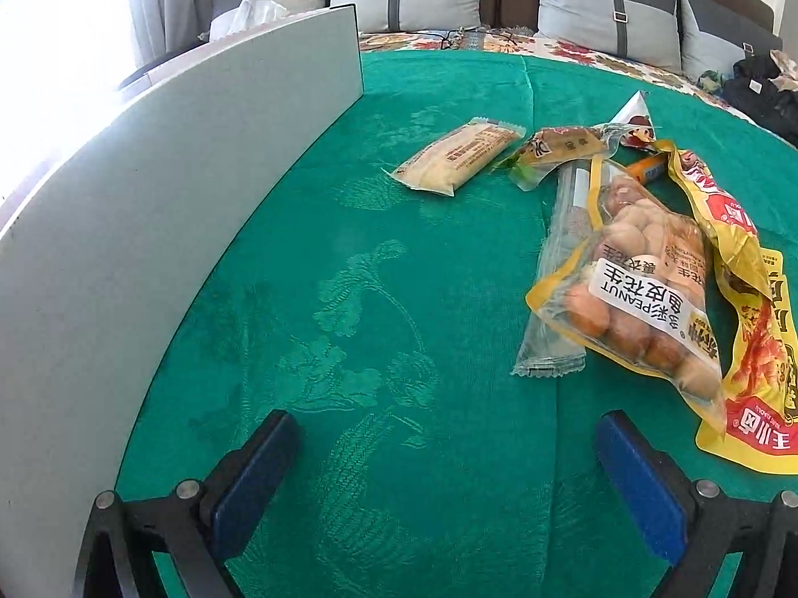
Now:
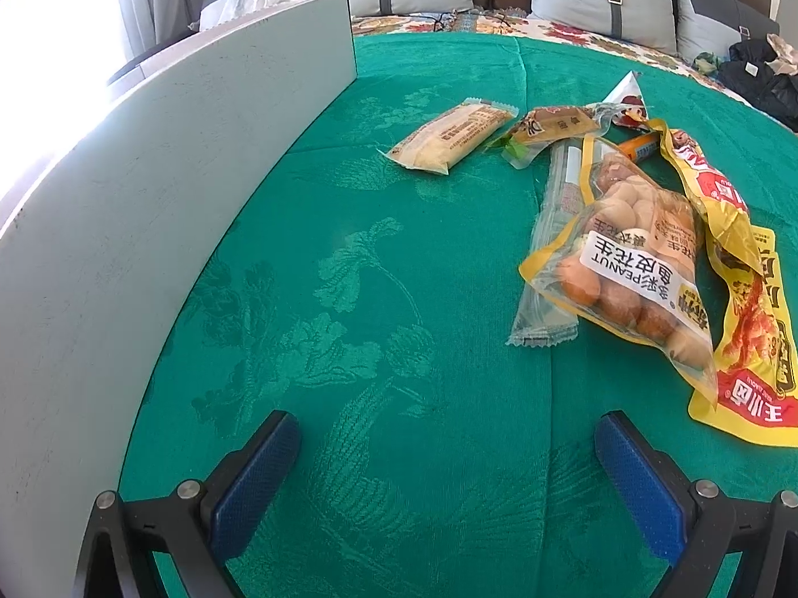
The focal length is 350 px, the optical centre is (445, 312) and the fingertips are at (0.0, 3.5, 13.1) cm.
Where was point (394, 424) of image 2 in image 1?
[394, 454]
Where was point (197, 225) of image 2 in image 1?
[197, 240]
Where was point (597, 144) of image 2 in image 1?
[605, 166]
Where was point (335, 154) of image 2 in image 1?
[339, 172]
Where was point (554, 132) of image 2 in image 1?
[562, 153]
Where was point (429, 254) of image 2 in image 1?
[432, 279]
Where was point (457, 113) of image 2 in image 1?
[464, 132]
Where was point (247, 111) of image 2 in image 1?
[251, 125]
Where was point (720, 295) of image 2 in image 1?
[728, 320]
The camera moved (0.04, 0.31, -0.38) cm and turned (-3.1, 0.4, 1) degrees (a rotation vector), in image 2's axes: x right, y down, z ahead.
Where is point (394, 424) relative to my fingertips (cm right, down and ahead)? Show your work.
In image 1: (394, 454)
Lens distortion: small
Without the rotation = (394, 454) rotated by (3.1, -0.4, -1) degrees = (395, 433)
Disparity in y = 433 - 424 = 9 px, too small to triangulate
Estimated depth ≈ 11.0 cm
Right of the camera ≈ -1.7 cm
Down from the camera ≈ 3.7 cm
Offset = (right, down, depth) - fingertips = (-1.7, 3.7, 11.0) - (0.0, 3.5, 13.1) = (-1.7, 0.2, -2.1) cm
Between the fingers? yes
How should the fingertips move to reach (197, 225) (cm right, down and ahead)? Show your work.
In image 1: (197, 240)
Lens distortion: too large to triangulate
Estimated depth ≈ 13.6 cm
Right of the camera ≈ -12.2 cm
Down from the camera ≈ -4.3 cm
Offset = (right, down, depth) - fingertips = (-12.2, -4.3, 13.6) - (0.0, 3.5, 13.1) = (-12.2, -7.8, 0.5) cm
Between the fingers? no
